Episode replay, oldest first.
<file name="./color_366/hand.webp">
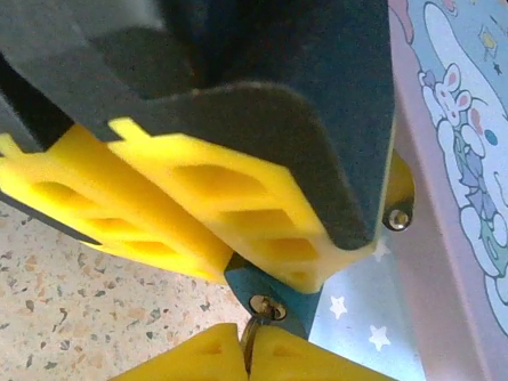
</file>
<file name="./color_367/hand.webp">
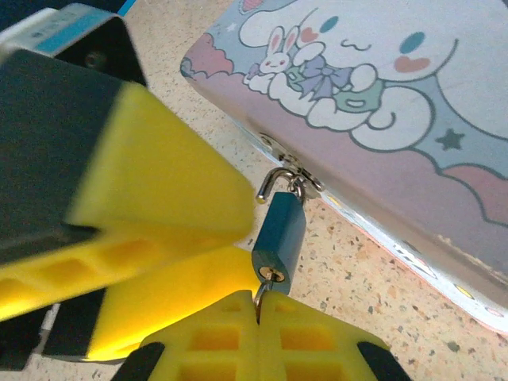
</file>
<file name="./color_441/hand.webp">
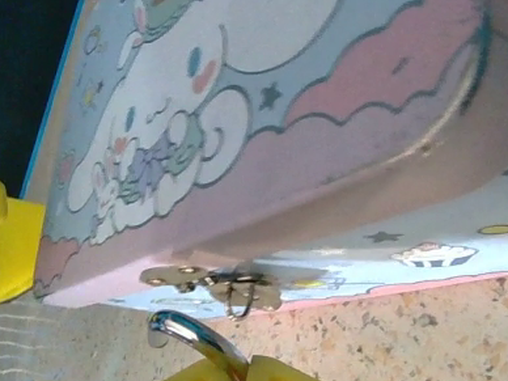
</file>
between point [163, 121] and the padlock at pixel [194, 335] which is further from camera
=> point [163, 121]
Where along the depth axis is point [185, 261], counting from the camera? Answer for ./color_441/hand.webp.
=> 0.109 m
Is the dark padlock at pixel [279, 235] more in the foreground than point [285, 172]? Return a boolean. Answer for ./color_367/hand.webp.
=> true
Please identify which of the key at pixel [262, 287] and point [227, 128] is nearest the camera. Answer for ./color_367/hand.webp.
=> the key at pixel [262, 287]
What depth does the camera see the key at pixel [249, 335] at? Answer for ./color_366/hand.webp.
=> 0.086 m
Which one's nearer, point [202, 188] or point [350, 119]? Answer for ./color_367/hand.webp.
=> point [202, 188]
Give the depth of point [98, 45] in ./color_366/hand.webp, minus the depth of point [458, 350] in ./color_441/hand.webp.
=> -0.095 m
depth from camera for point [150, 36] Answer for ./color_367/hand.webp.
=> 0.407 m
